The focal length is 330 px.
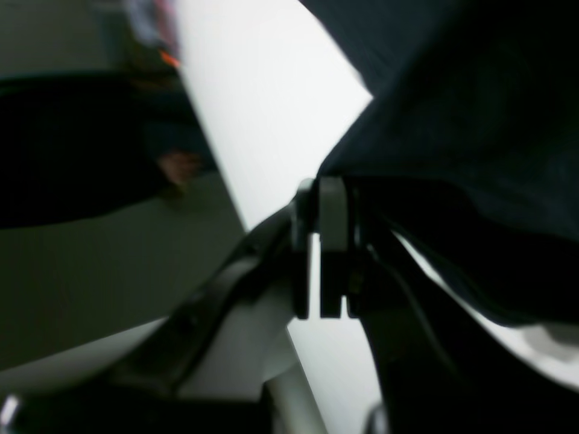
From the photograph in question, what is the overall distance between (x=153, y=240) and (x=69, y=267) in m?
0.420

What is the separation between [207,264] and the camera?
79.19 inches

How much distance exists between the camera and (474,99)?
0.106 m

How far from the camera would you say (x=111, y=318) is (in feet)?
6.106

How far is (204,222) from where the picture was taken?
81.41 inches

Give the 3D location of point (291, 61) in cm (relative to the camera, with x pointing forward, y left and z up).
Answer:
(28.0, -0.3, 13.2)

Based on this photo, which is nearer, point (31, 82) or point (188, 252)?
point (31, 82)

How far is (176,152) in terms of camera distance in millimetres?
1119

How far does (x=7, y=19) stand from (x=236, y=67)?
2608mm

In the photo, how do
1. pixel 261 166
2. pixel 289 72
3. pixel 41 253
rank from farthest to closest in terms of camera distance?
pixel 41 253 > pixel 261 166 > pixel 289 72

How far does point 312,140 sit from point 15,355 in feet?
6.982

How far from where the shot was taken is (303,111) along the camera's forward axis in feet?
0.935

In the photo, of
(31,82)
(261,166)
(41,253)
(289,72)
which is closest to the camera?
(289,72)

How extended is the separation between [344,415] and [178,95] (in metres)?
1.064

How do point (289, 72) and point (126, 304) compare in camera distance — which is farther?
point (126, 304)

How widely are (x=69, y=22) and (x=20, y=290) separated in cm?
170.3

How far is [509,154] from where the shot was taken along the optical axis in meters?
0.105

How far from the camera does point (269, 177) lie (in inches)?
17.05

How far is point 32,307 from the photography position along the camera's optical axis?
1798mm

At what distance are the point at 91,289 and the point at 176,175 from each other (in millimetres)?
1127

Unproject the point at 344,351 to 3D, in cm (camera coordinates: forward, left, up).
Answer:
(36.1, -6.3, -15.1)

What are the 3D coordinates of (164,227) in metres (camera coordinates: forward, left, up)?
(2.012, 0.718, -0.062)
